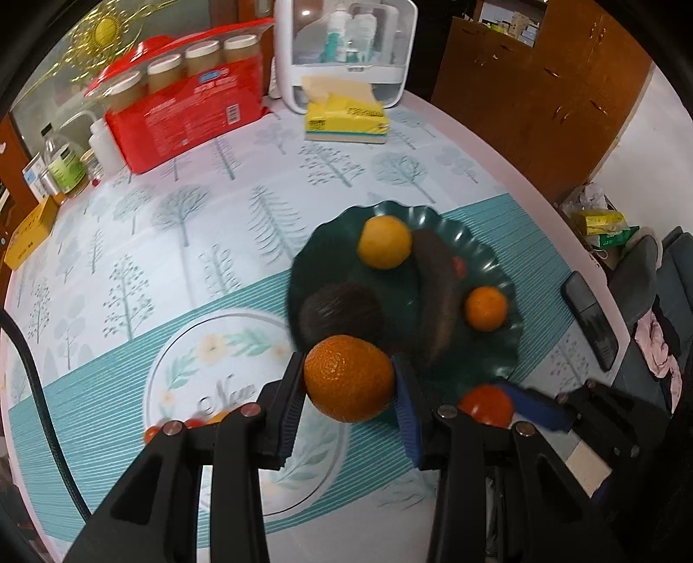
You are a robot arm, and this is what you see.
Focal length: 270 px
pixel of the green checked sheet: Not in the image.
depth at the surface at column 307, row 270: 24.9 centimeters.
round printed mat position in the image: column 225, row 347
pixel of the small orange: column 486, row 303
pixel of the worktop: column 217, row 208
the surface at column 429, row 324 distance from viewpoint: 21.9 centimeters.
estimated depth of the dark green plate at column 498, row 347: 23.2 centimeters.
